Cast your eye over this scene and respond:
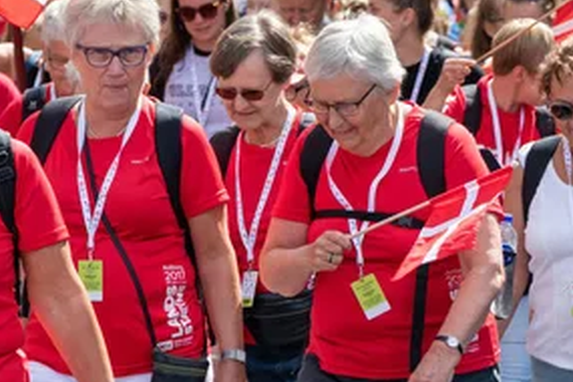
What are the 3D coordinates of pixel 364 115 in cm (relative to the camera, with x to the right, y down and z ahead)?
(19, -19, 1013)

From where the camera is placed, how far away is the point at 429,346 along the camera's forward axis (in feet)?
33.4

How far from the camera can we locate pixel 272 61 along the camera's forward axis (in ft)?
40.4

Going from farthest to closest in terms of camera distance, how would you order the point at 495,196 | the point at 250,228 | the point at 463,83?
the point at 463,83 → the point at 250,228 → the point at 495,196

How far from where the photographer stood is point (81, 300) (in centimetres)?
934

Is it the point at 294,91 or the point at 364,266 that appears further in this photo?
the point at 294,91

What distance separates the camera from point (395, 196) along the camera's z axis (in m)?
10.2

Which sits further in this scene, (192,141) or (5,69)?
(5,69)

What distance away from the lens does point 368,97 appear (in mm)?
10111

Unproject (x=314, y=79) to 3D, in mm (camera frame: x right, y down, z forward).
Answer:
(70, -278, 10178)

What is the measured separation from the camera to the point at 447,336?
32.4 feet

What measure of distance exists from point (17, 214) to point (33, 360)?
1334mm

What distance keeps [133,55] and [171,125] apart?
0.70 ft

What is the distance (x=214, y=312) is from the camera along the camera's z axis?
1073 centimetres

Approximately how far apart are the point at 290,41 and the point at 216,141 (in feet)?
2.38

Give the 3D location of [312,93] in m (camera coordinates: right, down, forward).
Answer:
(0.07, -0.24, 10.22)

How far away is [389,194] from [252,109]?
2274mm

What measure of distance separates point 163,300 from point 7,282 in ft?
4.95

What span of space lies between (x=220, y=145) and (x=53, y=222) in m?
3.82

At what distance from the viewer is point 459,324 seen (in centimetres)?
993

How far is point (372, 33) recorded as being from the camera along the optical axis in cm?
1019

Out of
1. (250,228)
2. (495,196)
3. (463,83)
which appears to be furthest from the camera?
(463,83)

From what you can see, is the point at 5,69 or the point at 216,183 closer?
the point at 216,183
